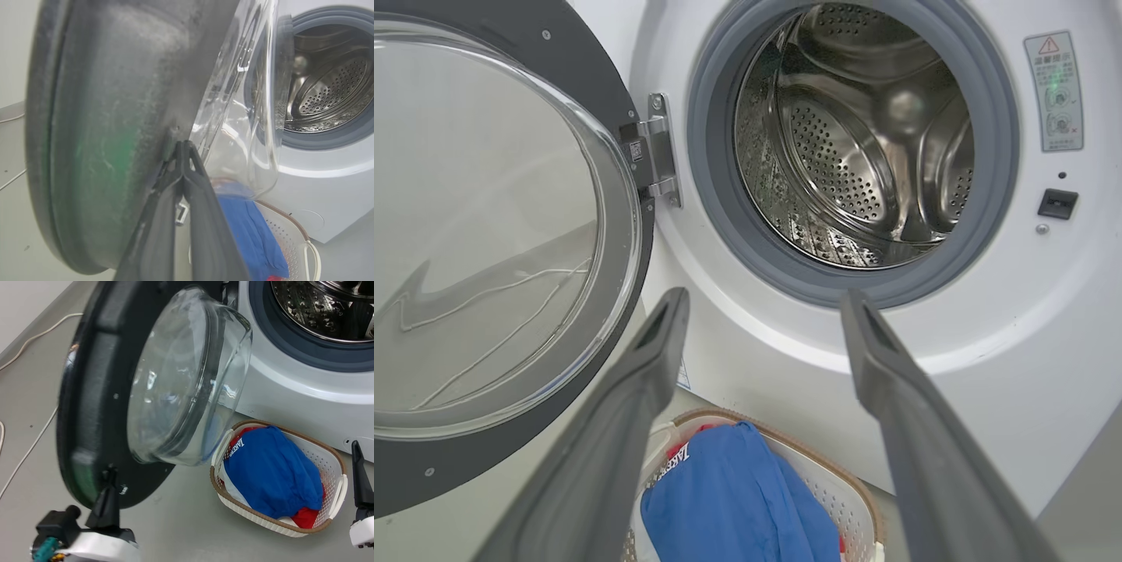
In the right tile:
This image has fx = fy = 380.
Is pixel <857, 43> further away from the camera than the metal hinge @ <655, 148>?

yes

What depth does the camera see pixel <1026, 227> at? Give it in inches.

12.0 inches

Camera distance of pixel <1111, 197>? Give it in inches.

10.1 inches

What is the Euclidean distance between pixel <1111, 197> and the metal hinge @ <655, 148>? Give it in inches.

17.4 inches

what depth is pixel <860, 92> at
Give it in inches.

26.6 inches

